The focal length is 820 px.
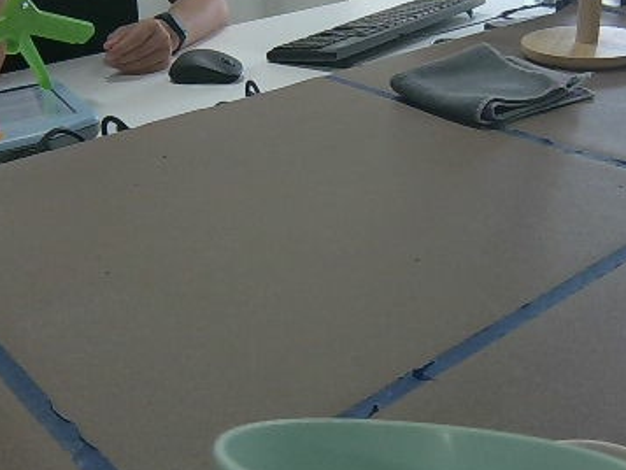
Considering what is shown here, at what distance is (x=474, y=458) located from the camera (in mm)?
159

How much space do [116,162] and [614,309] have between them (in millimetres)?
381

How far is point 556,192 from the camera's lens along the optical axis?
1.695 feet

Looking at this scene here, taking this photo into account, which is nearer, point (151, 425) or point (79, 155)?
point (151, 425)

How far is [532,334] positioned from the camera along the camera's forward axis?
374 millimetres

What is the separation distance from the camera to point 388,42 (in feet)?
4.30

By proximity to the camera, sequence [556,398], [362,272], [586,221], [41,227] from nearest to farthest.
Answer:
[556,398] → [362,272] → [586,221] → [41,227]

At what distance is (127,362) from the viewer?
0.38 meters

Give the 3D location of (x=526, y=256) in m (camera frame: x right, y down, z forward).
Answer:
(0.117, 0.012, 0.442)

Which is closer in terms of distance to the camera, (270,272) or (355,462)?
(355,462)

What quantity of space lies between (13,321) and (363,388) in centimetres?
18.7

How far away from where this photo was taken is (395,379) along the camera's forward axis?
35.1 cm

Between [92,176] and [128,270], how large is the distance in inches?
6.24

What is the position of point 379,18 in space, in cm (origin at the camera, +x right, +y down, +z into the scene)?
(11.3, -36.7, 137.6)

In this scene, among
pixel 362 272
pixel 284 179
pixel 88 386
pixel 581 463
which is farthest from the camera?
pixel 284 179

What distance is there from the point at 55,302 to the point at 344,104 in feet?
1.18

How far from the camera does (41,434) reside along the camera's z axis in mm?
337

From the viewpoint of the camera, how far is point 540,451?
155 mm

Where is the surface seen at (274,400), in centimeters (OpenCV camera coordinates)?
(-1.6, 7.0, 34.4)

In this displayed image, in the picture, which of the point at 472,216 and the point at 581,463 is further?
the point at 472,216

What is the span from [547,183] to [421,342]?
20.4 cm

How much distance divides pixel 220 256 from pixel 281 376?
0.12 metres

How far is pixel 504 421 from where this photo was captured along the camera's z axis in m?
0.32
